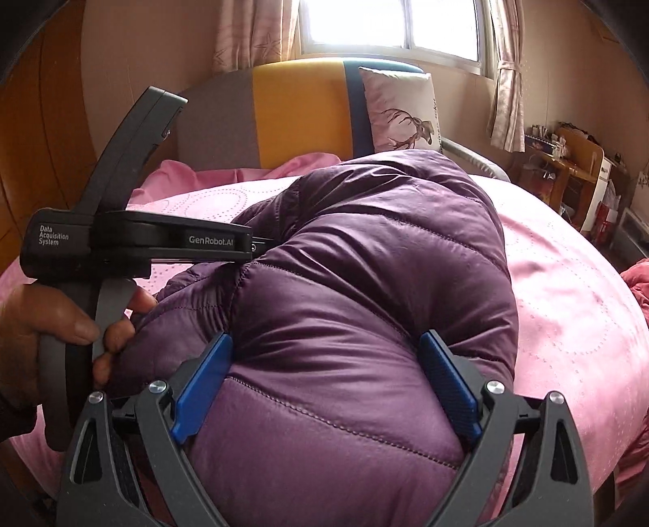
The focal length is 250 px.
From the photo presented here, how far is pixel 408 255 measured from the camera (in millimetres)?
125

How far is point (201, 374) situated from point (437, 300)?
0.11m

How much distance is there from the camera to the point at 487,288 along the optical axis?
112 mm

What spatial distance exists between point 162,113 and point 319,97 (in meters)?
0.97

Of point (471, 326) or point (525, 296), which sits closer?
point (471, 326)

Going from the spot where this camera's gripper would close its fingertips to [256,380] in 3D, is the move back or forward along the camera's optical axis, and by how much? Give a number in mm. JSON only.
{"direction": "back", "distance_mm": 35}

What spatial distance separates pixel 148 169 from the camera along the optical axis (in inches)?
40.57

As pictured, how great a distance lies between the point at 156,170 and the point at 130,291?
955mm

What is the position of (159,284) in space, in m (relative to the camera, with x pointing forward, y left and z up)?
(0.235, 0.183, -0.013)

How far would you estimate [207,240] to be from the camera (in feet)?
0.37

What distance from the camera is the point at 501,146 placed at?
3.521ft

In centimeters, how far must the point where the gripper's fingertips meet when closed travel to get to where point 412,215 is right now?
8.6

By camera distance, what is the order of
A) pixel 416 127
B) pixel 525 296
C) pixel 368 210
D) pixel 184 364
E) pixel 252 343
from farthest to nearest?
pixel 416 127 > pixel 525 296 > pixel 368 210 > pixel 252 343 > pixel 184 364

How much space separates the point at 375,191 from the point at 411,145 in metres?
0.85

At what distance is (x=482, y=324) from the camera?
0.11 m

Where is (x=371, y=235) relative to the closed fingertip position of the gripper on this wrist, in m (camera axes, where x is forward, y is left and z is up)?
(0.004, -0.025, 0.057)

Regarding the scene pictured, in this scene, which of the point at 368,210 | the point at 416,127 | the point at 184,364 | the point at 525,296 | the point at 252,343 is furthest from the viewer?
the point at 416,127

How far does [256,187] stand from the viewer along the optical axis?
0.42m

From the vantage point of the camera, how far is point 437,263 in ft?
0.40

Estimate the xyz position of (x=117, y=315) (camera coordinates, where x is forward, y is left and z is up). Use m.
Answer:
(0.099, 0.111, -0.023)

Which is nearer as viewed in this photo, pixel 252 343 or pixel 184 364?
pixel 184 364

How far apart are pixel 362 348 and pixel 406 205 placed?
3.64 inches

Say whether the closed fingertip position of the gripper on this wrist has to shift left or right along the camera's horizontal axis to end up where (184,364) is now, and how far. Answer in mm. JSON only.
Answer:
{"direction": "left", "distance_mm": 56}

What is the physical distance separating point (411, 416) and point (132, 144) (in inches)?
6.59

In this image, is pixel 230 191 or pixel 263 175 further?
pixel 263 175

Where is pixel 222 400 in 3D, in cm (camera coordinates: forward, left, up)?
(8.6, 4.1, -5.1)

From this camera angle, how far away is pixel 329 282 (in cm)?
12.1
